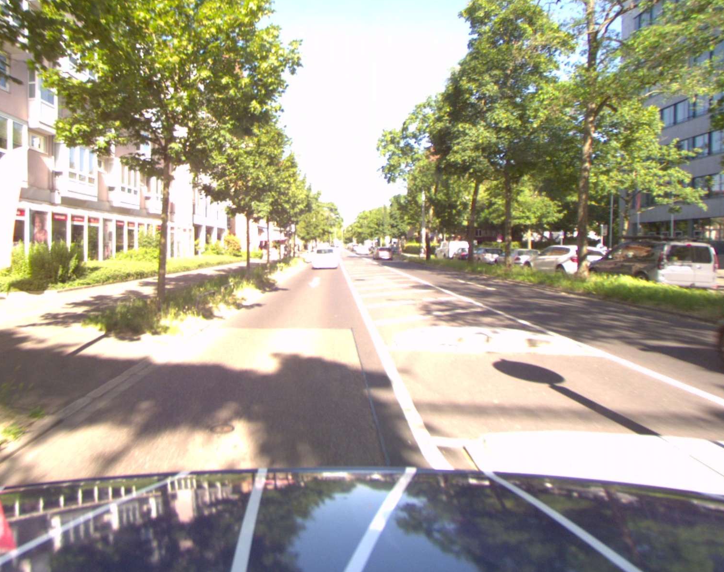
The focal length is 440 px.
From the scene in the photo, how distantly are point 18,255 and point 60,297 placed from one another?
1670mm

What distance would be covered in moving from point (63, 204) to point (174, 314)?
15165mm

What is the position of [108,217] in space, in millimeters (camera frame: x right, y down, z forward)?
(-13355, -3433, 19991)

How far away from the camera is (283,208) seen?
71.6 feet

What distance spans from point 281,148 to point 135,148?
27.8 ft

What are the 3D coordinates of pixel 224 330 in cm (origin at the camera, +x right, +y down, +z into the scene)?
(-288, 90, 835)

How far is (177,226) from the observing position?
96.9 feet

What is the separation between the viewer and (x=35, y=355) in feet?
17.5

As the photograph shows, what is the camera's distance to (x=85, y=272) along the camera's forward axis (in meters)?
12.2

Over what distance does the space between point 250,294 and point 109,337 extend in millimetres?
7159

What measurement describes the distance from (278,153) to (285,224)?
1203 cm

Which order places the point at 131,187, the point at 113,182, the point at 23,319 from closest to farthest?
1. the point at 23,319
2. the point at 113,182
3. the point at 131,187

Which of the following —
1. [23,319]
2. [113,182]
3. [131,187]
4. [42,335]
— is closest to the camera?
[42,335]

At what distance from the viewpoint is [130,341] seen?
21.5ft

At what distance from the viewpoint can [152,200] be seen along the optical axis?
94.4ft

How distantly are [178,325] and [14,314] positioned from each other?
3762mm

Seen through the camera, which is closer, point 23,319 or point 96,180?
point 23,319

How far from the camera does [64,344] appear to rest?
6.04m

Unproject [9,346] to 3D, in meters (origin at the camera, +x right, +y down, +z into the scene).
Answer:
(-5.33, 0.95, 5.58)

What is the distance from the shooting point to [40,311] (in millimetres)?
8350

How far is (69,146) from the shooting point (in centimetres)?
760

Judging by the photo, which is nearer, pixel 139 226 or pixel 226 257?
pixel 139 226

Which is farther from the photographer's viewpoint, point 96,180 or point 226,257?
point 226,257
